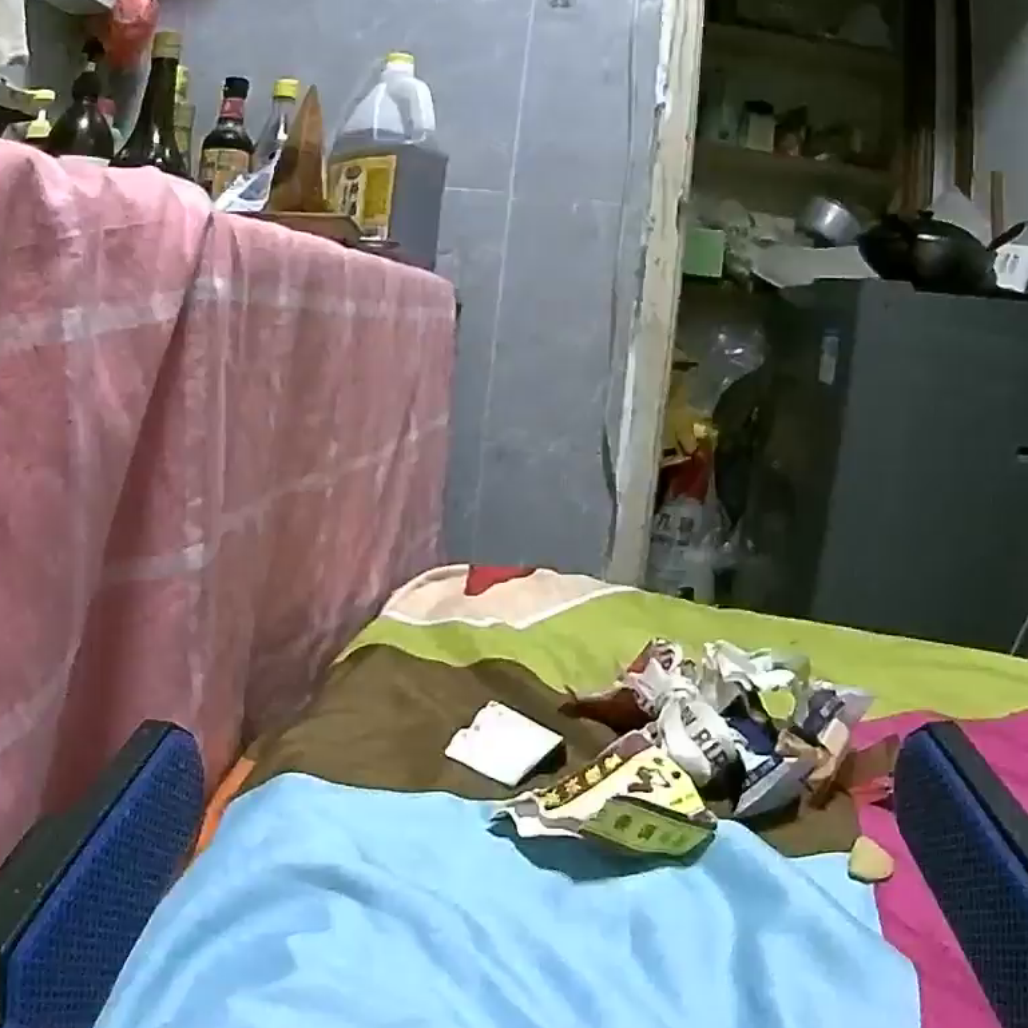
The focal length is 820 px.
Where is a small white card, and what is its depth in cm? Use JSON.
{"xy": [504, 741], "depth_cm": 34.7}
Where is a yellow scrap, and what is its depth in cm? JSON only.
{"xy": [872, 858], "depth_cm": 29.1}
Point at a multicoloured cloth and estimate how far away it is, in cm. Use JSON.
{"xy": [484, 959], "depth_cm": 24.0}
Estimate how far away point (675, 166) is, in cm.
91.0
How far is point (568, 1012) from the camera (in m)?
0.220
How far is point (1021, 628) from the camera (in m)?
1.333
